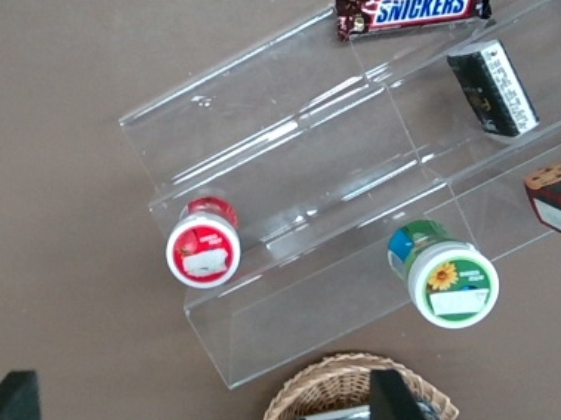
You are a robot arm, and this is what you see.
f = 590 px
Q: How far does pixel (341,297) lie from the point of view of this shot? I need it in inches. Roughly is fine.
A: ~21 inches
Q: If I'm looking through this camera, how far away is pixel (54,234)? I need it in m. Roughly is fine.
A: ~0.59 meters
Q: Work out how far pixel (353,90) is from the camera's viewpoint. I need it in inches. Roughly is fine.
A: ~22 inches
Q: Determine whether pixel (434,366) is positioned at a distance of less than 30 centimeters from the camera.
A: no
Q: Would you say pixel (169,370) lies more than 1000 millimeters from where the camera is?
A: no
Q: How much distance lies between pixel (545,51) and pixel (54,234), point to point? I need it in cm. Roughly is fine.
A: ~51 centimeters
